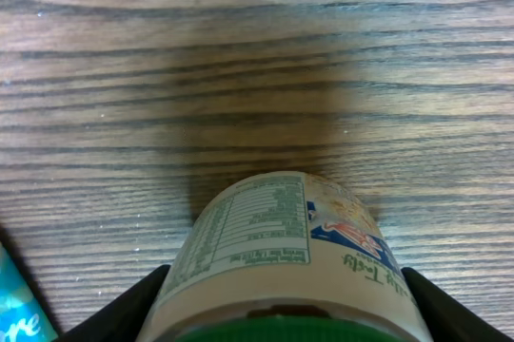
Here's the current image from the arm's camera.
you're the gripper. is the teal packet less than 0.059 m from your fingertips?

Nope.

